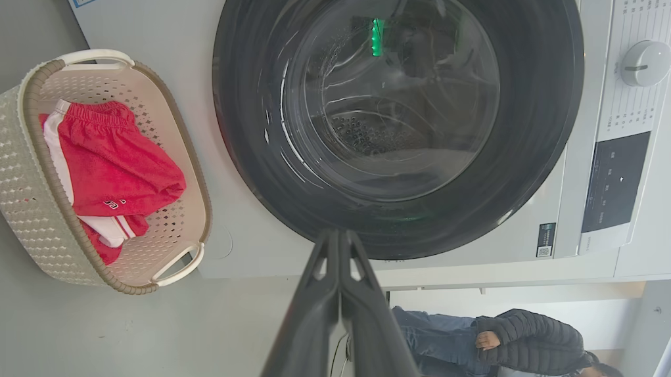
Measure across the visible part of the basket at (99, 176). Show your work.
Physical size ≈ 21.7 cm
Edges: (6, 217), (188, 138)
Size in the image = √((188 − 6)² + (217 − 138)²) = 198 px
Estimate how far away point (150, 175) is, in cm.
43.3
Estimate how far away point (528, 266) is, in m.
0.49
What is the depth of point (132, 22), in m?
0.40
